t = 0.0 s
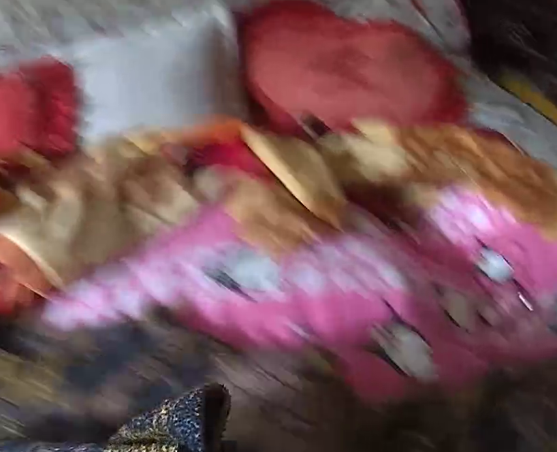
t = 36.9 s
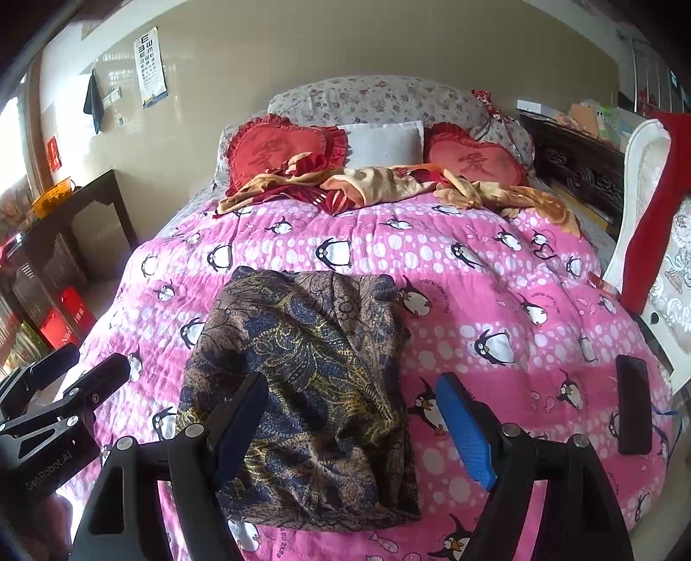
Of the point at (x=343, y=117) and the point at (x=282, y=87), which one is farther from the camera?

The point at (x=282, y=87)

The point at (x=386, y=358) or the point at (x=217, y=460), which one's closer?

The point at (x=217, y=460)

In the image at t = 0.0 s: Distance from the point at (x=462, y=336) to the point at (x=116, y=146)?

15.7 inches

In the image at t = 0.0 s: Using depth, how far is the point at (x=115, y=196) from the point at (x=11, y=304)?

5.0 inches

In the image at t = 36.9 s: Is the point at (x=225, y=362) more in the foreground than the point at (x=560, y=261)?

Yep

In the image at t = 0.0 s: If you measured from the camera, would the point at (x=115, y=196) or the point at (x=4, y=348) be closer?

The point at (x=4, y=348)

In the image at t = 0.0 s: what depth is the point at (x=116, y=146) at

17.6 inches

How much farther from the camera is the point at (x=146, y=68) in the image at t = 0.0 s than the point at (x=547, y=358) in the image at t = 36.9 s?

14.9 inches

